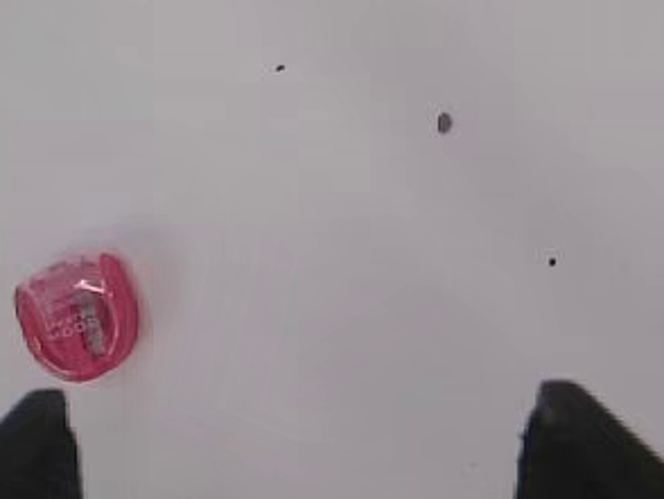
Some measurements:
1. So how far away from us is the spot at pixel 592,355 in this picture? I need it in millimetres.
371 mm
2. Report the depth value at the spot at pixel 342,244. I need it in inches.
14.9 in
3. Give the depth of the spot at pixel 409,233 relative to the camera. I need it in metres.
0.375 m
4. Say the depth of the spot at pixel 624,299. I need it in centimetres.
36.9 cm
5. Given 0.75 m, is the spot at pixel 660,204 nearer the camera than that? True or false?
true
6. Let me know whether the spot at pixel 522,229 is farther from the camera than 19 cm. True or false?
true
